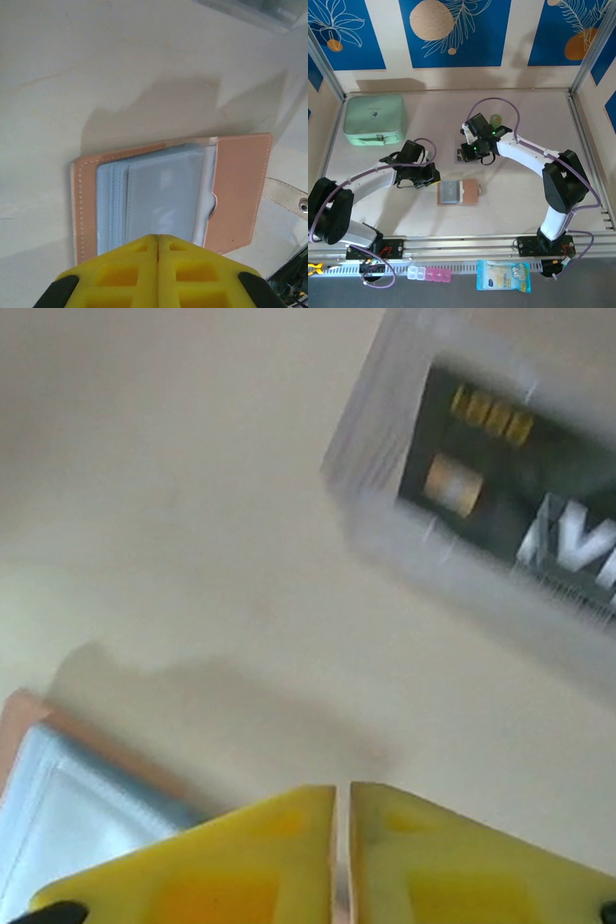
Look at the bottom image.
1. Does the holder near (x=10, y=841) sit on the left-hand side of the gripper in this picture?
yes
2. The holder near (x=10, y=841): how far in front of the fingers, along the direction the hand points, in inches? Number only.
3.3
